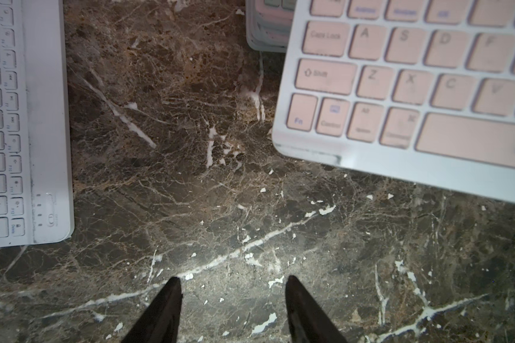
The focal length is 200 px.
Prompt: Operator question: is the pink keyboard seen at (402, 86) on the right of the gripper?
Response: yes

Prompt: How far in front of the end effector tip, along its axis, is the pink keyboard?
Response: approximately 0.04 m

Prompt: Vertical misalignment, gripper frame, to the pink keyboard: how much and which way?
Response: 0.08 m up

